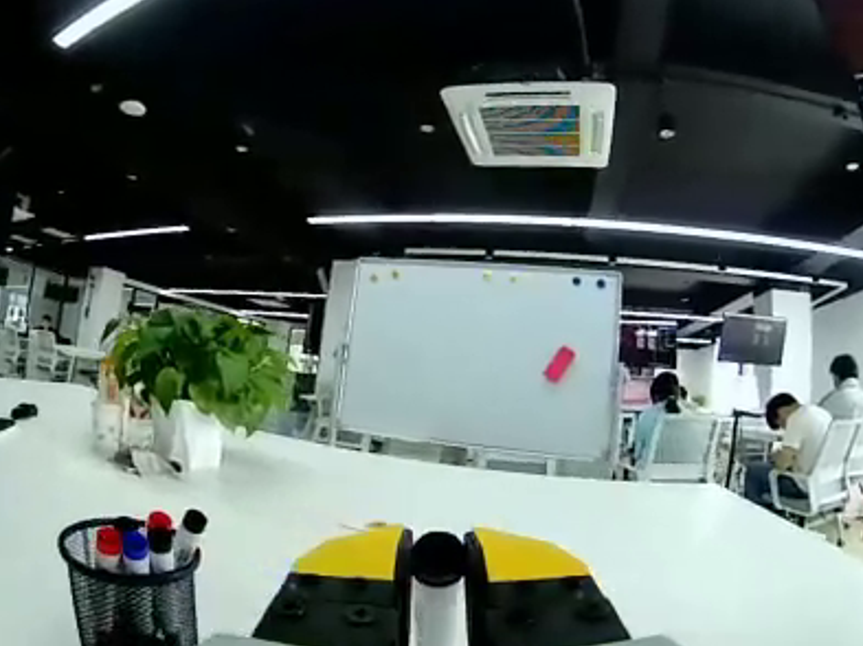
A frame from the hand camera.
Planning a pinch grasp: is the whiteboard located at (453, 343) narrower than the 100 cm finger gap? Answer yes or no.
yes
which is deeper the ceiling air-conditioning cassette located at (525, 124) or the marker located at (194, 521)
the ceiling air-conditioning cassette
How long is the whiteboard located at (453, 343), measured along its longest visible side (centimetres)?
89 cm
